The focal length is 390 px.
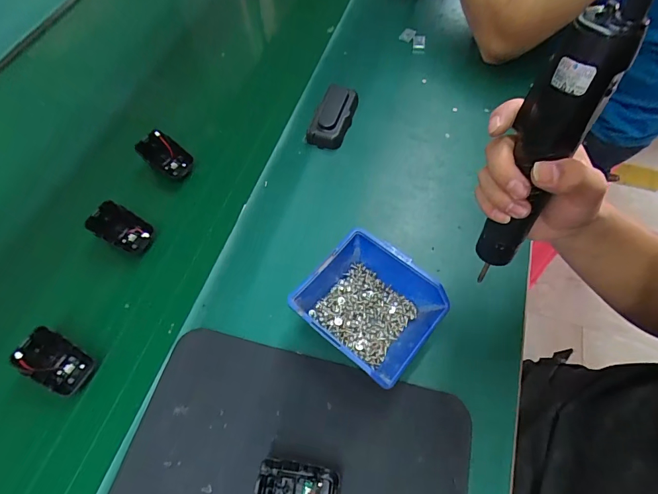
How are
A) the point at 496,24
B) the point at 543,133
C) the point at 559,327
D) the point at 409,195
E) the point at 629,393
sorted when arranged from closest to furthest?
the point at 543,133
the point at 629,393
the point at 409,195
the point at 496,24
the point at 559,327

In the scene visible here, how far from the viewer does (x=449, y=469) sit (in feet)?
1.15

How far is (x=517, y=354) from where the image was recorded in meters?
0.42

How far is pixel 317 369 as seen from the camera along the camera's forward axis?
392mm

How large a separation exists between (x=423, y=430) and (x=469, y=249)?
0.20 m

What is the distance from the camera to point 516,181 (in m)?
0.28

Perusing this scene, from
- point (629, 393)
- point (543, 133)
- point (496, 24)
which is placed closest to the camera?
point (543, 133)

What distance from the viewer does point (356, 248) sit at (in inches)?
16.61

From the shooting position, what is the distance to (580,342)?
1.15m

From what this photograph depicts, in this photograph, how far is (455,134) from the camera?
0.55m

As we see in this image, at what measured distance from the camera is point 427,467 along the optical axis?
35.1 cm

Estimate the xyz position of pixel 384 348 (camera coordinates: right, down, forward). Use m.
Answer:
(0.057, 0.103, 0.399)

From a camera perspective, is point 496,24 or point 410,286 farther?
point 496,24

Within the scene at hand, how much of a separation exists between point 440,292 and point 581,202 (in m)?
0.14

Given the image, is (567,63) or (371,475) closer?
(567,63)

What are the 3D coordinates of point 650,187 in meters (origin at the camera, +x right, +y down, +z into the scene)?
(1.132, -0.209, 1.387)

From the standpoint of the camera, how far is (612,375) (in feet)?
1.35

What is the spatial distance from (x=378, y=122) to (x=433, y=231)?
191 mm

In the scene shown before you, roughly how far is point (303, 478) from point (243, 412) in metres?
0.08

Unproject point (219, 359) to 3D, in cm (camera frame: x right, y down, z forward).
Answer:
(-11.1, 11.3, 39.9)

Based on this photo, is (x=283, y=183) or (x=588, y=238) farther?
(x=283, y=183)

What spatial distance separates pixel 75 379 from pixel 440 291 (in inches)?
14.62

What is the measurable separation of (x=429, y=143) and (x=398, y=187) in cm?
8.9
